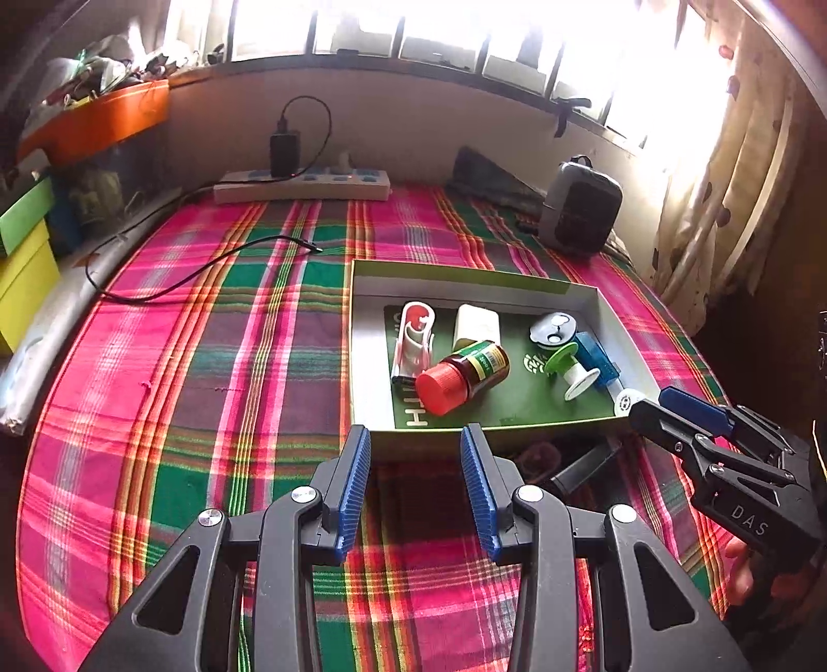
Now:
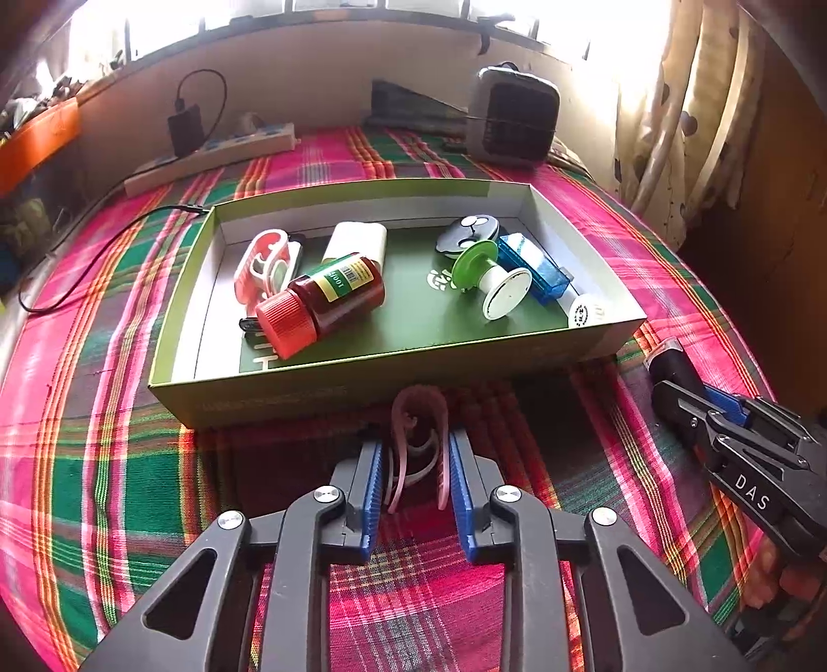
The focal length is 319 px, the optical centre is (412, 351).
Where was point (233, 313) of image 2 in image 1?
[377, 365]
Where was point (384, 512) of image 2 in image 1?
hidden
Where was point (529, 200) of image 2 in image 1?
[595, 301]
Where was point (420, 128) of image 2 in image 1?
[497, 201]
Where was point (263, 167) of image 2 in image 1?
[363, 214]
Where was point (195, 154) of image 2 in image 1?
[293, 180]
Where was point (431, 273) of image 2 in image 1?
[526, 357]
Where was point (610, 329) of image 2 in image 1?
hidden
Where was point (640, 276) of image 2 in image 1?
[665, 368]
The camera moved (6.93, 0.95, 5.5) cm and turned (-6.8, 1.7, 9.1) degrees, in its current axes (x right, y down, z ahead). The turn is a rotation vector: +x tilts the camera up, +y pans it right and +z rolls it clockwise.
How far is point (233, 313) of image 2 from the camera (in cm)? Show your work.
Same point in image 1: (377, 365)
Lens distortion: too large to triangulate
Depth by eye: about 15.7 cm
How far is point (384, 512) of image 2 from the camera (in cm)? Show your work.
Same point in image 1: hidden, so can't triangulate
Depth by eye: about 11.0 cm
